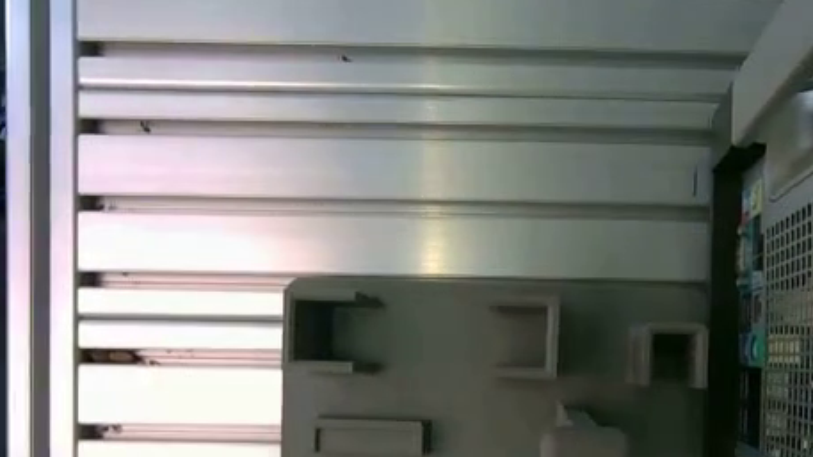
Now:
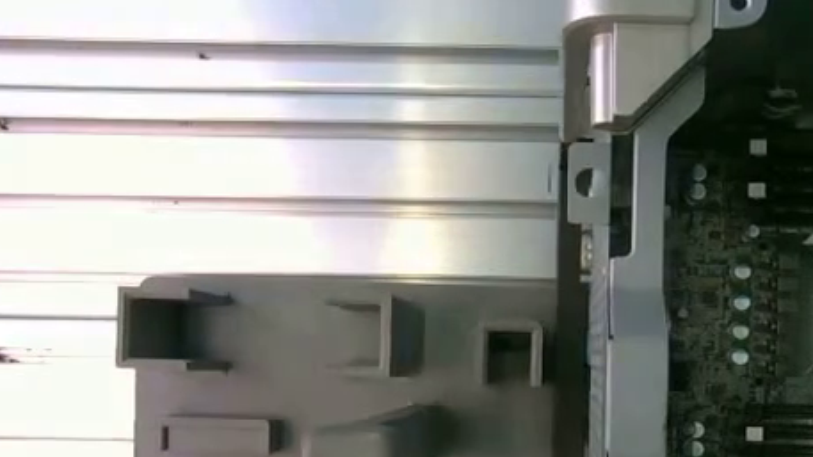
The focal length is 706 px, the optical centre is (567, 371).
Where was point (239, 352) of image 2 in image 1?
[387, 354]
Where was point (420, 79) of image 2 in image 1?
[568, 82]
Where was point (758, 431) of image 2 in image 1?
out of view
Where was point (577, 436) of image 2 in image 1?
[728, 437]
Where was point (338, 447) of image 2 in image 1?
[581, 450]
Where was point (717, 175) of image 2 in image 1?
out of view
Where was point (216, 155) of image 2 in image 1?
[362, 157]
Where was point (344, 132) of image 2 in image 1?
[491, 134]
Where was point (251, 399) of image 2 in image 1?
[400, 401]
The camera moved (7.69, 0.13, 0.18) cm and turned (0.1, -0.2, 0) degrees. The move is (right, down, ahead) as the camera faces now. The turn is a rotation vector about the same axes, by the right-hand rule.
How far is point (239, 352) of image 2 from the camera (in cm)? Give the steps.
Match in image 1: (387, 354)
Lens distortion: small
With the camera's turn undone = (387, 354) rotated by (-0.1, 0.2, 0) degrees = (390, 355)
Parallax in x = 390 − 239 = 151 px
Pixels from centre = 390 − 567 = -177 px
Depth = (focal length × move right − pixels from centre × move ahead) / parallax = (706 × 7.69 − (-177) × 0.18) / 151 = (5429.14 − (-31.86)) / 151 = 5461 / 151 = 36.2 cm
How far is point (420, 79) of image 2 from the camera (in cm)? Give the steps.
Match in image 1: (568, 82)
Lens distortion: small
With the camera's turn undone = (568, 82) rotated by (-0.1, 0.2, 0) degrees = (570, 83)
Parallax in x = 570 − 420 = 150 px
Pixels from centre = 570 − 567 = 3 px
Depth = (focal length × move right − pixels from centre × move ahead) / parallax = (706 × 7.69 − 3 × 0.18) / 150 = (5429.14 − 0.54) / 150 = 5428.6 / 150 = 36.2 cm
